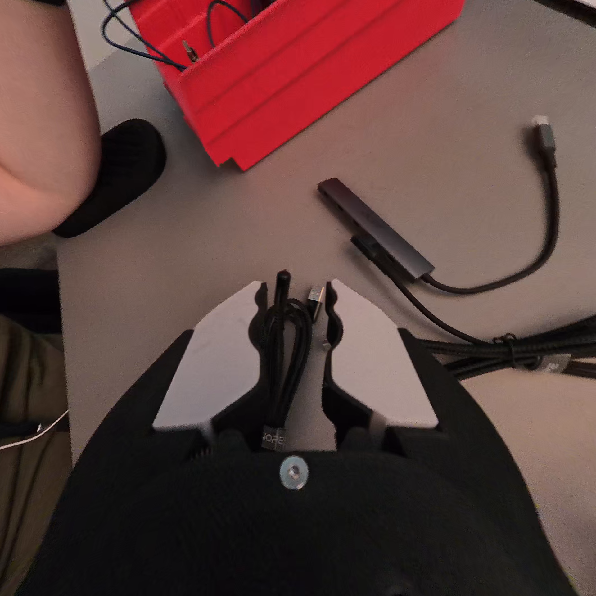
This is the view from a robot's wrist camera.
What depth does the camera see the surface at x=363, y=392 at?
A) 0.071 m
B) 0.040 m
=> A
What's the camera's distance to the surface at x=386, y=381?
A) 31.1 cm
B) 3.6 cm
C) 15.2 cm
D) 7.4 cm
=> D
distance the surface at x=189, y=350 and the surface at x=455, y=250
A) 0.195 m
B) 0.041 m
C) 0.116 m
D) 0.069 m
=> A
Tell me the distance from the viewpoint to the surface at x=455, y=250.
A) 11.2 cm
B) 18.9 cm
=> B
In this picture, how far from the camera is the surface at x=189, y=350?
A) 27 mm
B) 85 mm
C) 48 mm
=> B
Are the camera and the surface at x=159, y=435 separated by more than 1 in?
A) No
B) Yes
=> B
